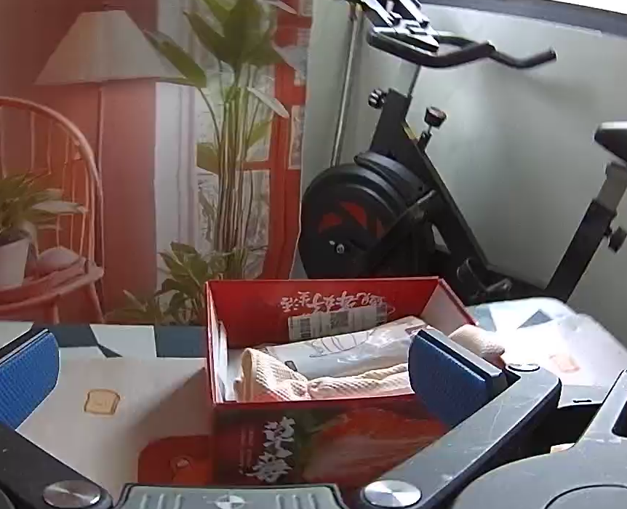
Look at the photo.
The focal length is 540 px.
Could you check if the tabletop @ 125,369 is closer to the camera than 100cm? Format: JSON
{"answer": true}

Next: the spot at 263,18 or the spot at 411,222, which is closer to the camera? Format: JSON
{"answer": "spot at 263,18"}

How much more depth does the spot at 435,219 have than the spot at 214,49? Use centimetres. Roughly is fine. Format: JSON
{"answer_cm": 38}

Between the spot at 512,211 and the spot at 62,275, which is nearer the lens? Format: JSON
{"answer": "spot at 62,275"}

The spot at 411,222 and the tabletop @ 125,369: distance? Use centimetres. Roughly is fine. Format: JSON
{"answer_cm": 86}

